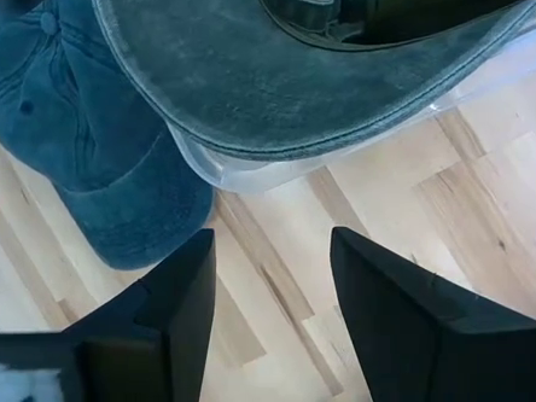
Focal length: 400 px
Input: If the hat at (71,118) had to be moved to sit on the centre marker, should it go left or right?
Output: Right.
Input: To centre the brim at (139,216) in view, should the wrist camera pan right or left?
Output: Left.
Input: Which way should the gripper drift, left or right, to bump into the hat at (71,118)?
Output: Left.
